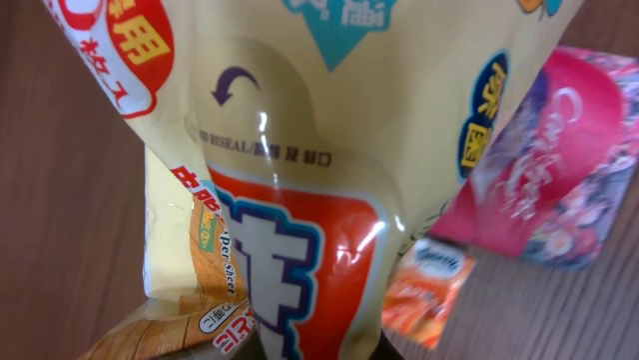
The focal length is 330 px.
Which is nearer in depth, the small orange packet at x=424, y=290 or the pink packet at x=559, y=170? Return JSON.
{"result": "pink packet"}
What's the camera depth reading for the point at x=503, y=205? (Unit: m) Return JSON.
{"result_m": 0.203}
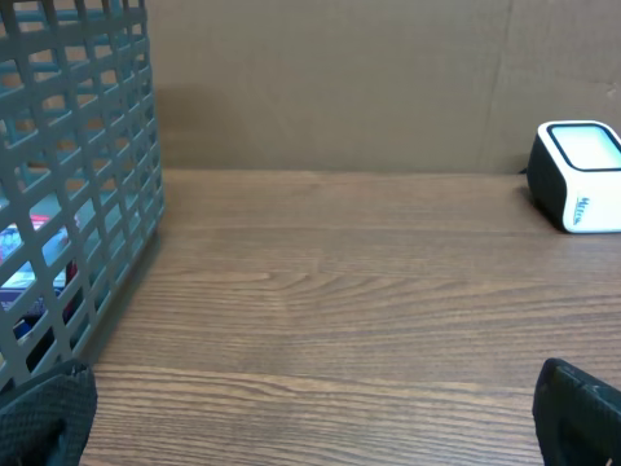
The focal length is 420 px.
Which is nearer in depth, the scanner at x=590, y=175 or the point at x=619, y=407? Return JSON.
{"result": "point at x=619, y=407"}
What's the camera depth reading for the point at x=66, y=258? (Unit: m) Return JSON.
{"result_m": 0.250}
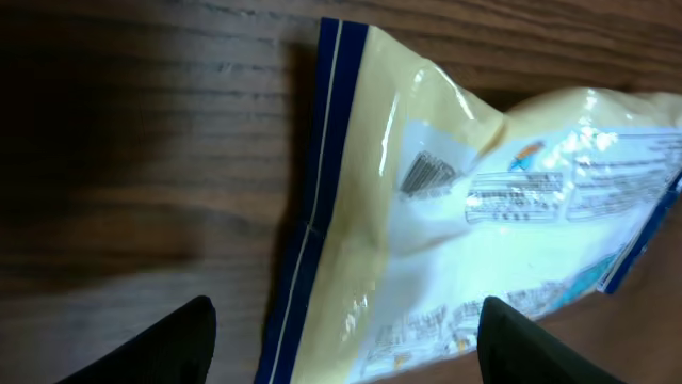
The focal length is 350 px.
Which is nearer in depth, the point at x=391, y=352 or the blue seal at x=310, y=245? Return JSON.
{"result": "blue seal at x=310, y=245"}
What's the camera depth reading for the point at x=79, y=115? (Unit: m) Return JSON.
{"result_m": 0.084}
